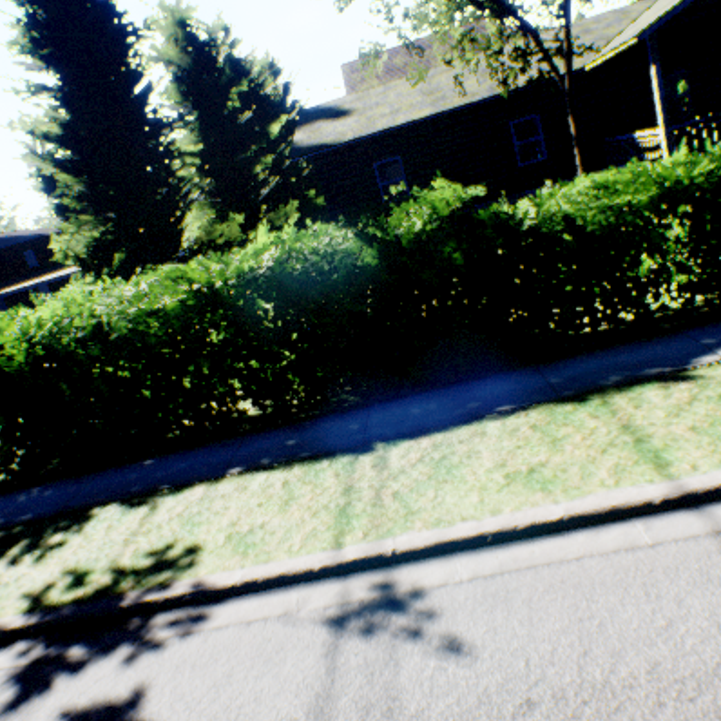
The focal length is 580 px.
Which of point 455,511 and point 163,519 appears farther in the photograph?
point 163,519

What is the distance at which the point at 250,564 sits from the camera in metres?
5.05

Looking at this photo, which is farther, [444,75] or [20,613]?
[444,75]

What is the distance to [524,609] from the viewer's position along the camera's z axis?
12.7ft

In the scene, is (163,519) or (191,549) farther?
(163,519)

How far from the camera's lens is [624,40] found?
604 inches

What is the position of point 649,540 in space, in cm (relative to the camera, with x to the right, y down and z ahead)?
(203, 126, 414)

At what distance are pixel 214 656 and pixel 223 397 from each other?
401cm

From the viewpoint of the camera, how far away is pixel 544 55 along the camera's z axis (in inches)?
449

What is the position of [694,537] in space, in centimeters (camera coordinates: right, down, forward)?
(229, 120, 405)

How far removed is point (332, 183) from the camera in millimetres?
21237

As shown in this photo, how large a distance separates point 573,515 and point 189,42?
71.3 feet

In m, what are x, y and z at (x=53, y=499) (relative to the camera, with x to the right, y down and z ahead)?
(-4.15, 1.86, 7.87)

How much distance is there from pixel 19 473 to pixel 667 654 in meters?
8.88

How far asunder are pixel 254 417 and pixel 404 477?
3.25 metres

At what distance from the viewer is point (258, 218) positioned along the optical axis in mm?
22119

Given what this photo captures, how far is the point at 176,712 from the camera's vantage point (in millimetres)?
3880

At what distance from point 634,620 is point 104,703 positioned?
141 inches

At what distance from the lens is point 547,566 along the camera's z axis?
418 centimetres

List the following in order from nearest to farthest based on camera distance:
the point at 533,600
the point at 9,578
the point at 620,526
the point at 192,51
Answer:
1. the point at 533,600
2. the point at 620,526
3. the point at 9,578
4. the point at 192,51

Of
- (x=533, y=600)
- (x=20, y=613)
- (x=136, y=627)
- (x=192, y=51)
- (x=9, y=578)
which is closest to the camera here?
(x=533, y=600)

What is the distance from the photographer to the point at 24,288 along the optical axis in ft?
168

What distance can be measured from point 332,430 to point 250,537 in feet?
7.08
